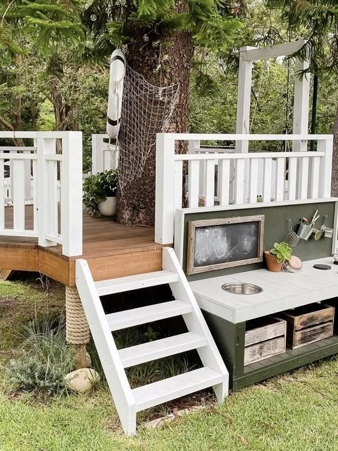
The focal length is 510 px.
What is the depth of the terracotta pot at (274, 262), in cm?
437.1
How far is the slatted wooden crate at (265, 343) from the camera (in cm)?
358.6
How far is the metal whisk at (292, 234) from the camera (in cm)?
457.4
